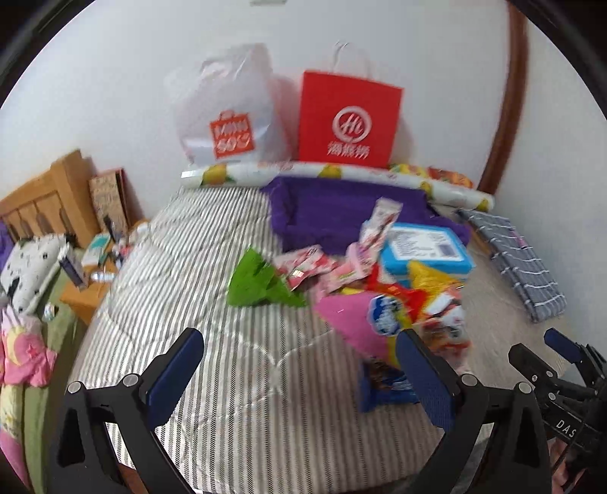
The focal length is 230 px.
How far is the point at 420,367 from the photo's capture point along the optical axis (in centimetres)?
8.1

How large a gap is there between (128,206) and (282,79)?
644 millimetres

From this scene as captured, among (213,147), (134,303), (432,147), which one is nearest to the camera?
(134,303)

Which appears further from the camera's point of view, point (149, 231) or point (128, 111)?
point (128, 111)

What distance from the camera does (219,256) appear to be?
0.319m

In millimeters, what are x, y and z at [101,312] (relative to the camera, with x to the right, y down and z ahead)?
(-258, 64, 218)

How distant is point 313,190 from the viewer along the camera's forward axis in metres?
0.469

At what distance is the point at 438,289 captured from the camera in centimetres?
20.4

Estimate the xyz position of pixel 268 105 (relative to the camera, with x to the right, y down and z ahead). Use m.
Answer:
(-0.061, -0.319, 0.387)

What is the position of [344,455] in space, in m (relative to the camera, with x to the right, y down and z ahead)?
(0.038, 0.160, 0.145)

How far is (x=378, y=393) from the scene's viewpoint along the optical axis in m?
0.176

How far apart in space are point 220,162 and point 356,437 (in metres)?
0.523

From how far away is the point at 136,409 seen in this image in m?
0.049

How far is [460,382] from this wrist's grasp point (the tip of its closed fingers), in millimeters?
91

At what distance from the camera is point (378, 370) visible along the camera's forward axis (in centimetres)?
19.1

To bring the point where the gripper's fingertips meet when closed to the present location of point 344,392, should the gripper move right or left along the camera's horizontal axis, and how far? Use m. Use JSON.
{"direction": "right", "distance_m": 0.042}

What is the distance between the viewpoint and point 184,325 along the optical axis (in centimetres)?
22.6

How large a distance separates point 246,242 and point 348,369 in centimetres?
23.3

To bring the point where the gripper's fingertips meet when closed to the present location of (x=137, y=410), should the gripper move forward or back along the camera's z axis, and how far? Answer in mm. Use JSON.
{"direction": "back", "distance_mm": 82}

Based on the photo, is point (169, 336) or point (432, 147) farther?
point (432, 147)

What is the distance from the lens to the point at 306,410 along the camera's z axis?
0.176m

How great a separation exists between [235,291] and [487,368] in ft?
1.062

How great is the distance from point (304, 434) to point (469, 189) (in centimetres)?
70.2

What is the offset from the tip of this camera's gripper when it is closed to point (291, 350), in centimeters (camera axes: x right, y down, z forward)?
(-0.7, 5.0, 9.0)

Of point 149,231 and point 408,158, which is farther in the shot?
point 408,158

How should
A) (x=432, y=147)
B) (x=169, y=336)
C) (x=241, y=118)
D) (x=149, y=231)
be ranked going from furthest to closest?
(x=432, y=147)
(x=241, y=118)
(x=149, y=231)
(x=169, y=336)
